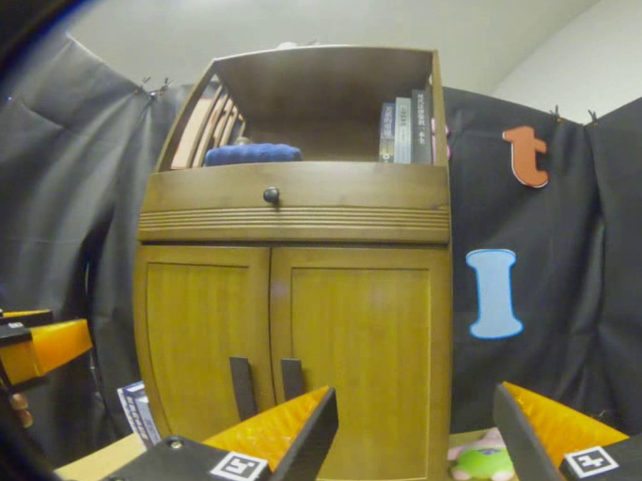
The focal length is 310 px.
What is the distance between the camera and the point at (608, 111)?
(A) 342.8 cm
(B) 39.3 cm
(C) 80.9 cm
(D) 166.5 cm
C
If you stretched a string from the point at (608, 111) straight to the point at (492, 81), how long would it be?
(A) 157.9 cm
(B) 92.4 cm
A
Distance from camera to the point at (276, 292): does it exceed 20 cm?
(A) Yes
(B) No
A
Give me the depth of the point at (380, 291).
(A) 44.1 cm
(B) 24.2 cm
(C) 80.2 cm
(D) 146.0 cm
A
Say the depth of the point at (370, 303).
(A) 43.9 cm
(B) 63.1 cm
A
